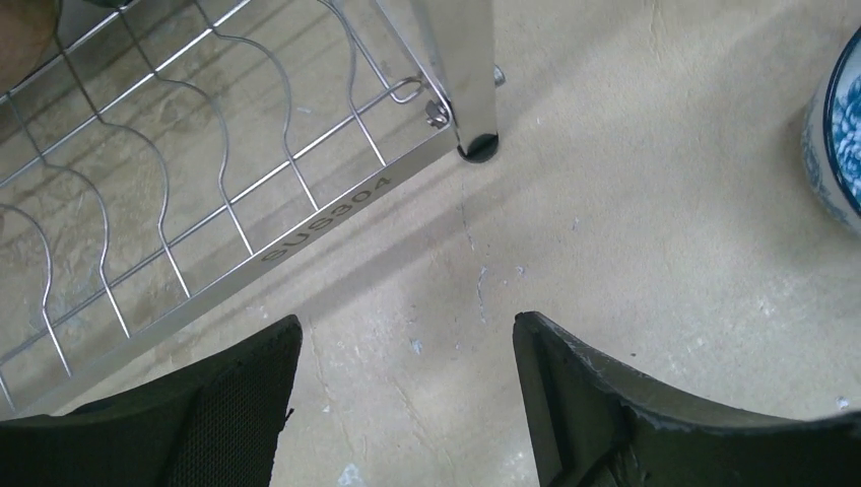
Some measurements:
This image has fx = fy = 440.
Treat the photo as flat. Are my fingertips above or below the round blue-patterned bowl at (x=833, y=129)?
Below
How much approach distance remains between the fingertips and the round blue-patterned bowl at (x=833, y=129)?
Approx. 6.3 cm
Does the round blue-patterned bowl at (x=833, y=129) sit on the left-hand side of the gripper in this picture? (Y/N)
N
